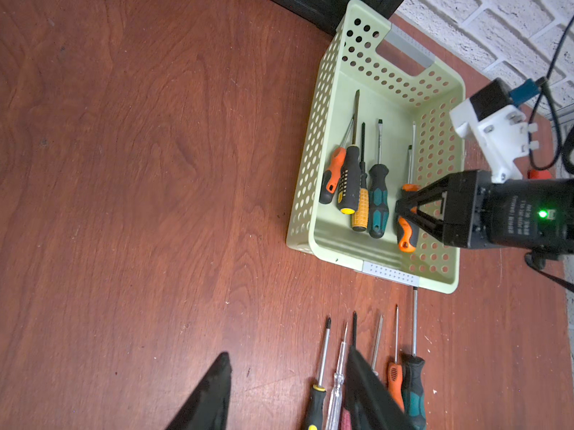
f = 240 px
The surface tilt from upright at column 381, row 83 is 8°.
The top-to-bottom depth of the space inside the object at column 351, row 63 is 81 millimeters.
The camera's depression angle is 66°.
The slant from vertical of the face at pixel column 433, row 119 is 8°.
